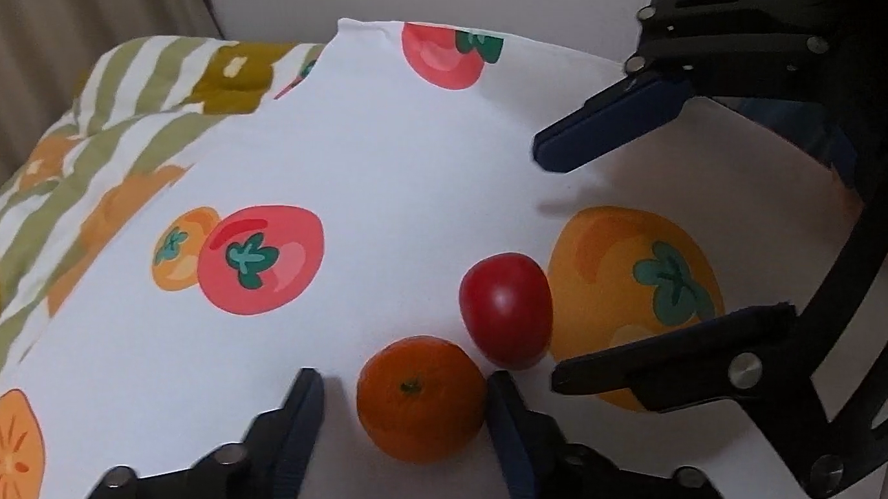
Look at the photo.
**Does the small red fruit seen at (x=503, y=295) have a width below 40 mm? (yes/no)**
yes

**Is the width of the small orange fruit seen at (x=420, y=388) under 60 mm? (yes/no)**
yes

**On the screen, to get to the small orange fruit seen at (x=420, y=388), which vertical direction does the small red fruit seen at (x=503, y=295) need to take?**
down

